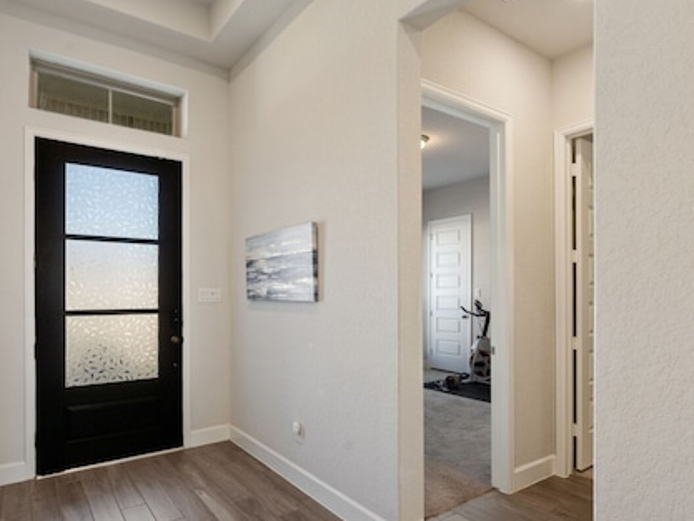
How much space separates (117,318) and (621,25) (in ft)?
9.98

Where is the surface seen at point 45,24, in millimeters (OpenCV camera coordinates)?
(-1979, -1536, 2761)

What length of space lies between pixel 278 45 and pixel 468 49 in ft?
3.91

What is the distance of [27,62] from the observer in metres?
2.66

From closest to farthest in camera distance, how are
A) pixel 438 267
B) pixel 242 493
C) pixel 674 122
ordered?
pixel 674 122, pixel 242 493, pixel 438 267

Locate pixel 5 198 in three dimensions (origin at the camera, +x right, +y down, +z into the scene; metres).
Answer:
(-2.13, -0.38, 2.52)

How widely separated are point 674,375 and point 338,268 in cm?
146

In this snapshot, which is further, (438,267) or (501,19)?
(438,267)

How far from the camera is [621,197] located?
4.42 feet

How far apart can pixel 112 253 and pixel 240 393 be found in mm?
1396

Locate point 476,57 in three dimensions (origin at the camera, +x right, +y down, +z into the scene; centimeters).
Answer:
(75, -119, 274)

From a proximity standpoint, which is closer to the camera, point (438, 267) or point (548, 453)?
point (548, 453)

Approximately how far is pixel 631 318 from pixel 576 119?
6.95 feet

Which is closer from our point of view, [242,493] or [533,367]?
[242,493]

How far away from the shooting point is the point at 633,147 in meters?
1.34

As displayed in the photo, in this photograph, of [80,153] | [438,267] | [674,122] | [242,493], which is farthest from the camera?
[438,267]

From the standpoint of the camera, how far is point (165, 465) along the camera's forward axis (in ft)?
9.02

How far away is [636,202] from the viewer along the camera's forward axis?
4.33ft

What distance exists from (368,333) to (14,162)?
245 centimetres

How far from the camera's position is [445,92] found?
2.52m

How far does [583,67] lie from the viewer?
3.03 meters

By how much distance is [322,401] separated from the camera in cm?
238

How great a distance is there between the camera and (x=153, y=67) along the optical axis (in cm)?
318
